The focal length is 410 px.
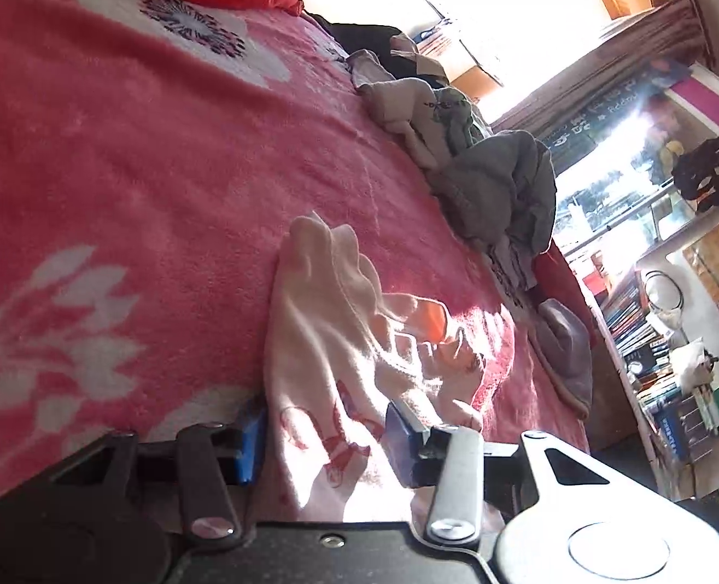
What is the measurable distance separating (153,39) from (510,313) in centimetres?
53.7

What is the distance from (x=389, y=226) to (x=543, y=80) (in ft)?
7.002

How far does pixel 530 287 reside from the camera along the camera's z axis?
71.9 centimetres

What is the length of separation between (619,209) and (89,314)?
2.051 m

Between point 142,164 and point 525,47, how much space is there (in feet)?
12.084

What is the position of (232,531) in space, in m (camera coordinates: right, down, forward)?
(-0.020, 0.039, 0.055)

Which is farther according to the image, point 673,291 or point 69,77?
point 673,291

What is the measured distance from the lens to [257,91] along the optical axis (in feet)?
0.857

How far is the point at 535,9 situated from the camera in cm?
256.0

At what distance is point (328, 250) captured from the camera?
180 millimetres

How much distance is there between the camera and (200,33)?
28.0 centimetres

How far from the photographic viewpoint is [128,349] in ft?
0.357

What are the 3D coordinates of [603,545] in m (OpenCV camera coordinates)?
(0.042, 0.041, 0.049)

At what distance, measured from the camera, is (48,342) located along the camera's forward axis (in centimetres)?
8.8

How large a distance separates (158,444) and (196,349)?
0.047 m

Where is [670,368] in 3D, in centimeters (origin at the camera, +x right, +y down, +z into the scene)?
(127.2, 28.4, 128.1)

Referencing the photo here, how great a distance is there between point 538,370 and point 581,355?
17.3cm

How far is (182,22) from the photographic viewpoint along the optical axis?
0.879ft

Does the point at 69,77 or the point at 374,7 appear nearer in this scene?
the point at 69,77

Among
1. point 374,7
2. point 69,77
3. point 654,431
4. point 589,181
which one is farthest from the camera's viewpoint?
point 374,7

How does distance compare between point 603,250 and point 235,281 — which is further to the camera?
point 603,250

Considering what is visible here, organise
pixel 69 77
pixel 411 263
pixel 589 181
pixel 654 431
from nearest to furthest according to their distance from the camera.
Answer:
1. pixel 69 77
2. pixel 411 263
3. pixel 654 431
4. pixel 589 181

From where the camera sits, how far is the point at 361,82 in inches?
22.98
